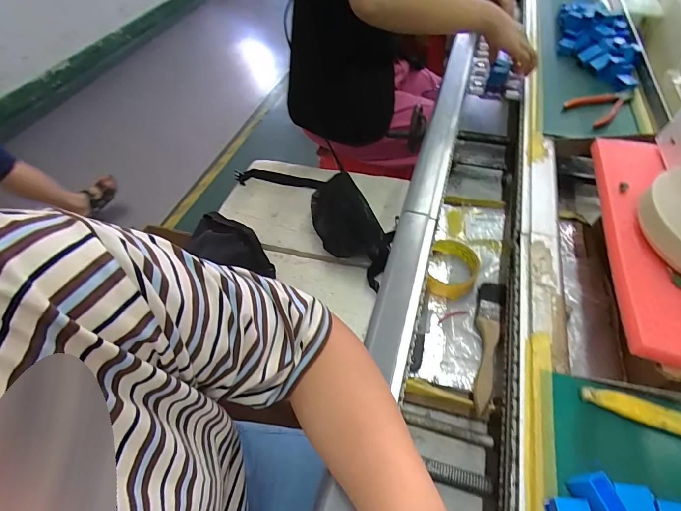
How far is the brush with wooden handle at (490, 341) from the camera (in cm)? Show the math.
Opposite edges: (491, 282), (478, 417)
Physical span ~ 17.7 cm
Span in pixels = sqrt((491 - 478)**2 + (417 - 282)**2) = 136 px
Focal length ~ 370 px
Depth = focal length * physical span / span in pixels = 370 * 17.7 / 136 = 48.2 cm
